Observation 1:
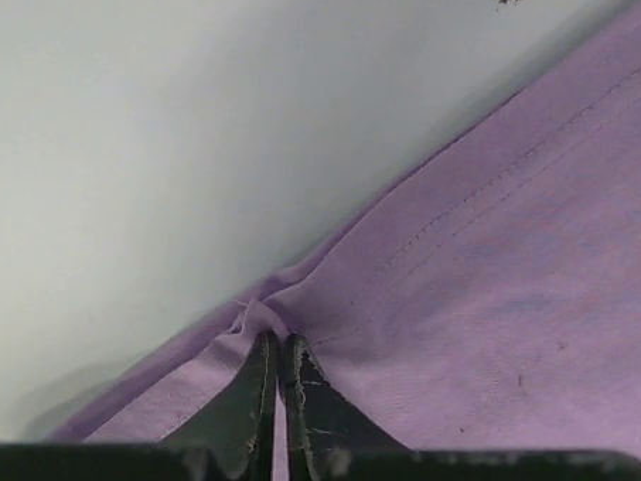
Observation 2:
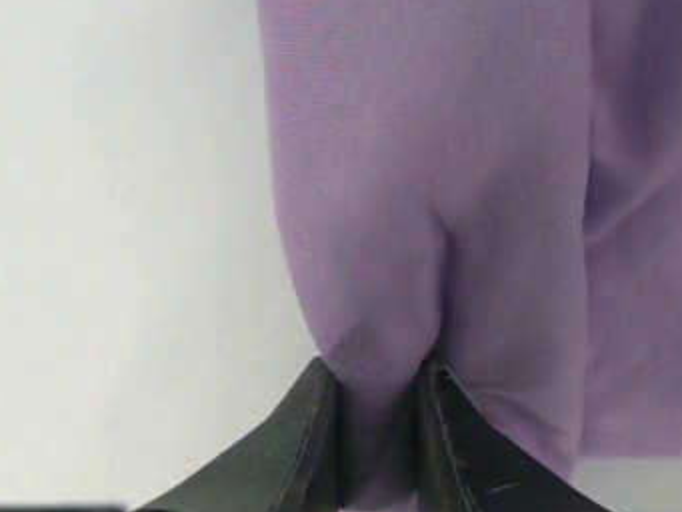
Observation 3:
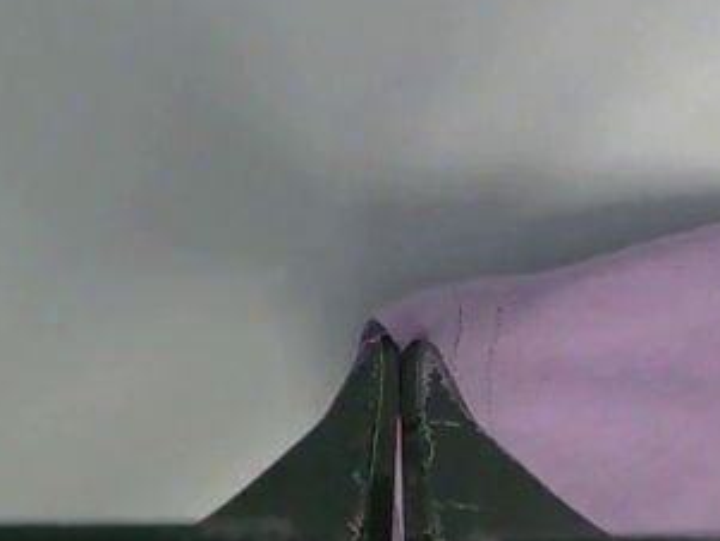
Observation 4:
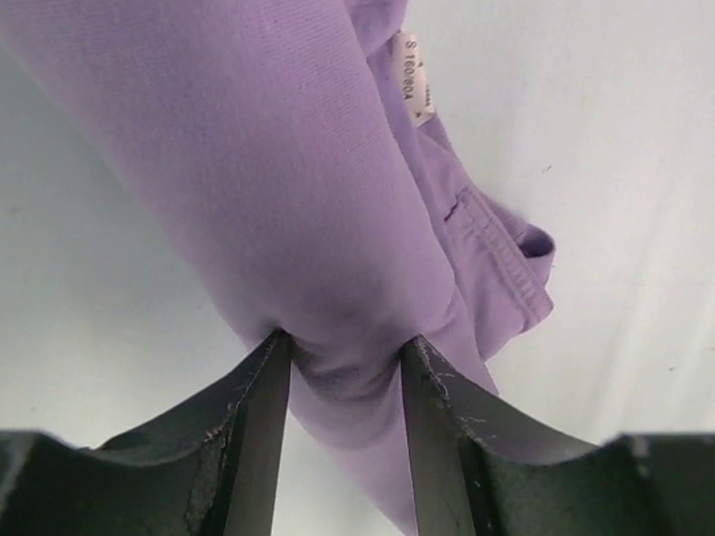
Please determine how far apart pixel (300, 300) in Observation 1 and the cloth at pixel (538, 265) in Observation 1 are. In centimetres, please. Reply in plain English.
The cloth at pixel (538, 265) in Observation 1 lies at a distance from pixel (300, 300) in Observation 1 of about 6.1cm.
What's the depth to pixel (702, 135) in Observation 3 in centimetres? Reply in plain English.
By my estimate, pixel (702, 135) in Observation 3 is 16.7cm from the camera.
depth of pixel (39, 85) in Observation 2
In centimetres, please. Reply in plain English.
The estimated depth of pixel (39, 85) in Observation 2 from the camera is 17.8cm.
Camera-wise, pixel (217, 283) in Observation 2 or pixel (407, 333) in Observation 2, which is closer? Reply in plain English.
Between pixel (217, 283) in Observation 2 and pixel (407, 333) in Observation 2, the one more in the foreground is pixel (407, 333) in Observation 2.
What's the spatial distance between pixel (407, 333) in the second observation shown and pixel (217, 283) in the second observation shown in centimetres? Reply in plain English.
The real-world distance between pixel (407, 333) in the second observation shown and pixel (217, 283) in the second observation shown is approximately 6.2cm.
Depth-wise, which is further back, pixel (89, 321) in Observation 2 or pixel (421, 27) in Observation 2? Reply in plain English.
Measured from the camera, the farther of pixel (89, 321) in Observation 2 and pixel (421, 27) in Observation 2 is pixel (89, 321) in Observation 2.
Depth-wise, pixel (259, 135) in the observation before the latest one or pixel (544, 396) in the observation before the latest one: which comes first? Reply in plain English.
Between pixel (544, 396) in the observation before the latest one and pixel (259, 135) in the observation before the latest one, the nearer to the camera turns out to be pixel (259, 135) in the observation before the latest one.
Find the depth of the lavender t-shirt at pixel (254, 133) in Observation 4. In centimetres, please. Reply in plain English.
Seen from the camera, the lavender t-shirt at pixel (254, 133) in Observation 4 lies at a depth of 12.0cm.
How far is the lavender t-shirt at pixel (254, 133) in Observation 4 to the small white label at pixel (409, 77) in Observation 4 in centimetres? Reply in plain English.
The direct distance between the lavender t-shirt at pixel (254, 133) in Observation 4 and the small white label at pixel (409, 77) in Observation 4 works out to 8.9cm.
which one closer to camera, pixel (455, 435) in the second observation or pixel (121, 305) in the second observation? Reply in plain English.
Depth-wise, of pixel (455, 435) in the second observation and pixel (121, 305) in the second observation, the nearer is pixel (455, 435) in the second observation.
